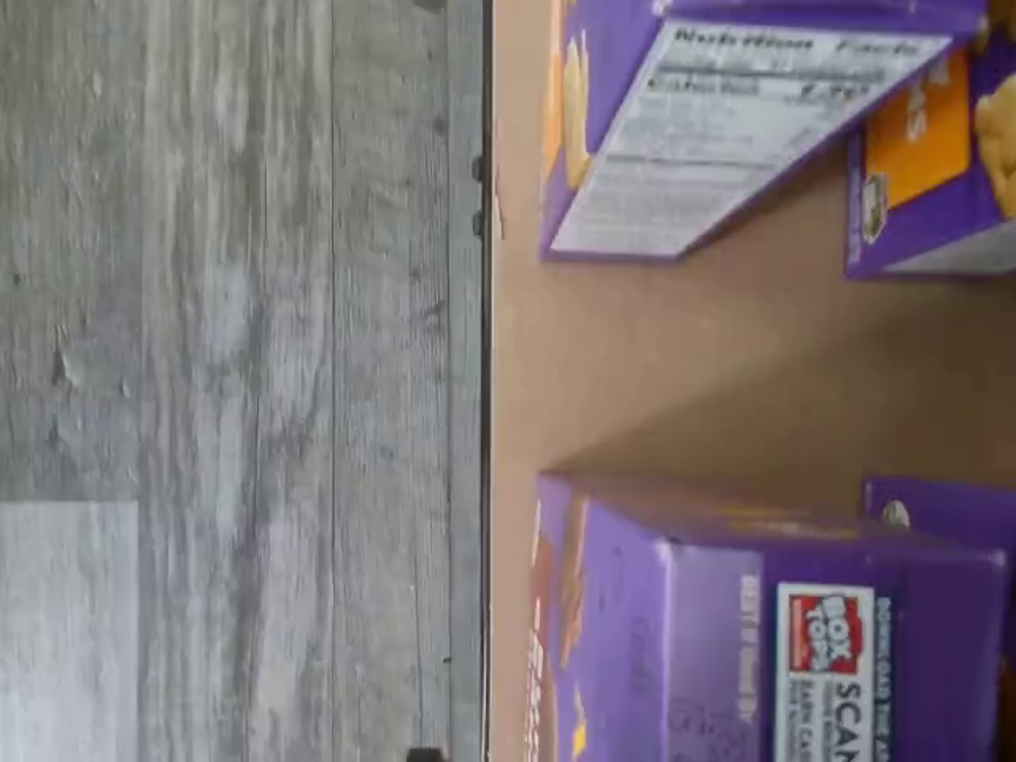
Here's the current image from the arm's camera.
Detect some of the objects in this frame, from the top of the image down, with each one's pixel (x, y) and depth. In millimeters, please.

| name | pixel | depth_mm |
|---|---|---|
| purple snack box | [664, 119] | 174 |
| purple snack box | [964, 223] | 257 |
| purple snack box | [985, 518] | 255 |
| purple snack box | [669, 623] | 125 |

